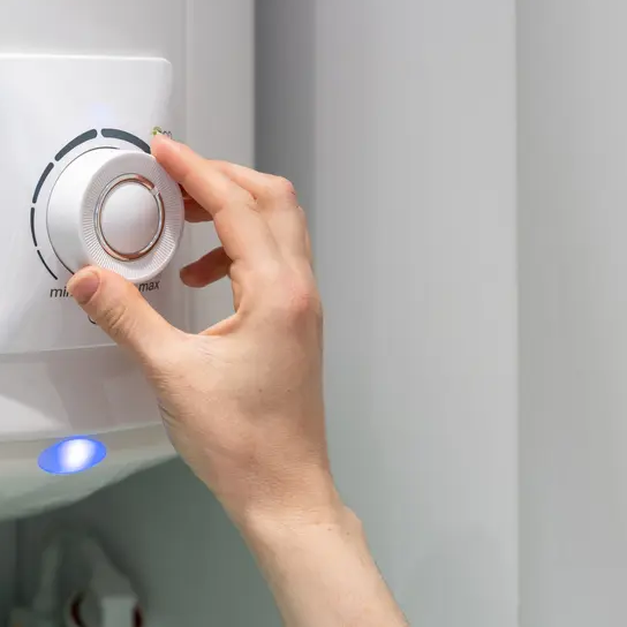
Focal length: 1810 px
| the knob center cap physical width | 1.2 inches. |
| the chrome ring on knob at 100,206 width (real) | 1.6 inches. |
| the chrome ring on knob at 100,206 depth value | 33.2 inches. |
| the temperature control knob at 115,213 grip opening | 2.5 inches. |
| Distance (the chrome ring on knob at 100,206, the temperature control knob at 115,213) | 0.3 inches. |
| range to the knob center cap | 33.4 inches. |
